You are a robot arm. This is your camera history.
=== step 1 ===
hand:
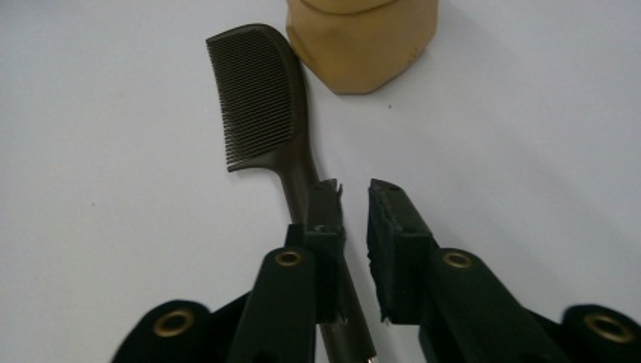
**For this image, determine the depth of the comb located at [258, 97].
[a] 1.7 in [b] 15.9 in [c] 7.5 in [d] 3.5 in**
c

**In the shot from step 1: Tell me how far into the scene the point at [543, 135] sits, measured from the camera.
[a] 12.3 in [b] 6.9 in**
b

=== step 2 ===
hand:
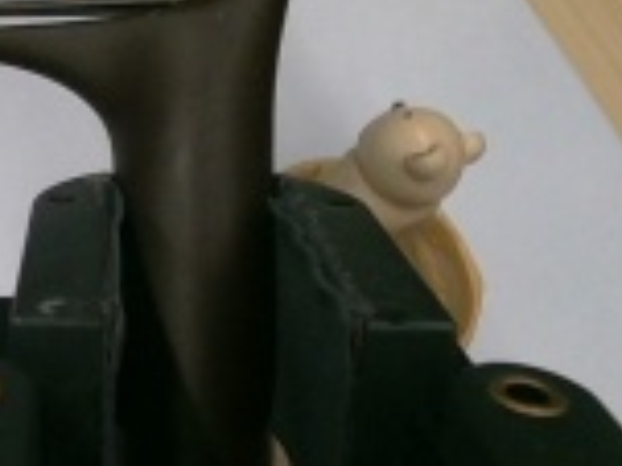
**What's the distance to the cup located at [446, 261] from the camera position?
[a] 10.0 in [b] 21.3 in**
a

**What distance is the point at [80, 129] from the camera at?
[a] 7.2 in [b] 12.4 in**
b

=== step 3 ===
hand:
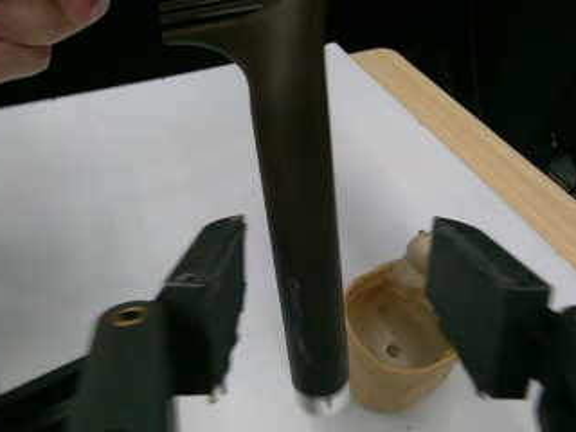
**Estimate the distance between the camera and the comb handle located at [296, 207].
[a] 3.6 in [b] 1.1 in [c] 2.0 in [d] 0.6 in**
a

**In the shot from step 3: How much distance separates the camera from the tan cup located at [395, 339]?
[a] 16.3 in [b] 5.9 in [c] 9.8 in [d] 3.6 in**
c

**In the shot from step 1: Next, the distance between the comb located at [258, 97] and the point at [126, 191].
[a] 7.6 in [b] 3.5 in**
b

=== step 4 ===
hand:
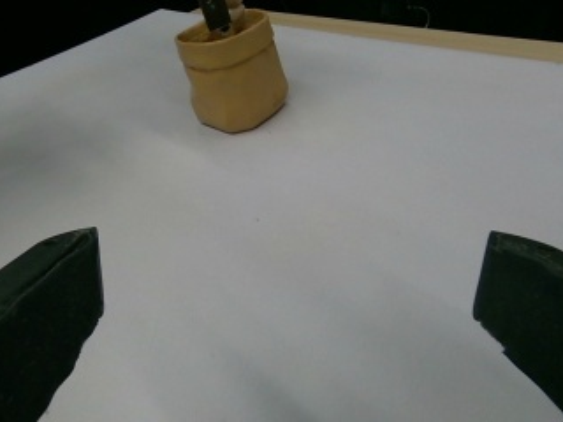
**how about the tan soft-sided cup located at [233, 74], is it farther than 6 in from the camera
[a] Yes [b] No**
a

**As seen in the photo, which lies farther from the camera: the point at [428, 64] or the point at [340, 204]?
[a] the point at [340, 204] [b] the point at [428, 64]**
b

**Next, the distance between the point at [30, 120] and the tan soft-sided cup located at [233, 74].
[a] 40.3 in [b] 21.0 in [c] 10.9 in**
c

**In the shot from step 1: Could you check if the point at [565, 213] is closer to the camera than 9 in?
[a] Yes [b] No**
a

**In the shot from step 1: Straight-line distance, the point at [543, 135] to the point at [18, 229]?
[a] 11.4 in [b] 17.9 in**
a

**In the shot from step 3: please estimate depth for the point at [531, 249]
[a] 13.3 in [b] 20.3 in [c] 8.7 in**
a

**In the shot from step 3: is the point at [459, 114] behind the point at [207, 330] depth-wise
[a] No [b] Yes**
b

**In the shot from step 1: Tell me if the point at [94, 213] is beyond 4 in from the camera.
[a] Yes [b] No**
a

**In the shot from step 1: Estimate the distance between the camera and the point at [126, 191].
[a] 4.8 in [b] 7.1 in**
b

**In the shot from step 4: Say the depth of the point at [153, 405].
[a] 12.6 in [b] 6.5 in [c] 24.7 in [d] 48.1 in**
b

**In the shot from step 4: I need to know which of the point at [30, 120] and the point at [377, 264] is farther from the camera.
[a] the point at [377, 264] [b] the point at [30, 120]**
b

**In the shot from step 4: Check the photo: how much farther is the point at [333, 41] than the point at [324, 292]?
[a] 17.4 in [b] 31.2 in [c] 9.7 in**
c

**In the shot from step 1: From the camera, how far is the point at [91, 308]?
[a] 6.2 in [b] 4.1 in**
a

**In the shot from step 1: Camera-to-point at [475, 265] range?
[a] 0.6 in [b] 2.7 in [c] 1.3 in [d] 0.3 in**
b

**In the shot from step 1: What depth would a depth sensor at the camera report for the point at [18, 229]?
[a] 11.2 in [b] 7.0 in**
b

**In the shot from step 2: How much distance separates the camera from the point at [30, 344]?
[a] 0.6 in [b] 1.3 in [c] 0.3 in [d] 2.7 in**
d

